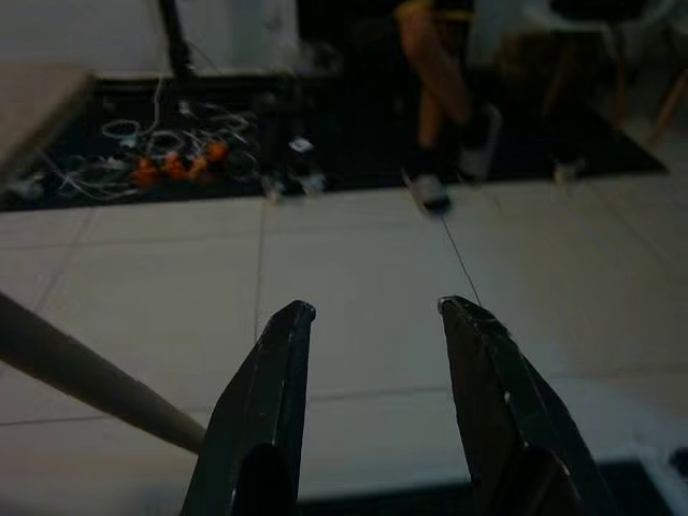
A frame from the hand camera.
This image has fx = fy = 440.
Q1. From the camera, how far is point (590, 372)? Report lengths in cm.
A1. Around 90.2 centimeters.

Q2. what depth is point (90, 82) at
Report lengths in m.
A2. Close to 0.366 meters.

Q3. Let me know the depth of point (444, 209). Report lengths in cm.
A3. It's about 129.9 centimeters away.

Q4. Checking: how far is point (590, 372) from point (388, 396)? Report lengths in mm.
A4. roughly 414 millimeters

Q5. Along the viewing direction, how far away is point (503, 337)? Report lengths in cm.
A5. 8.8 centimeters or so.

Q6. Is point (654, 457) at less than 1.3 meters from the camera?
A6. yes

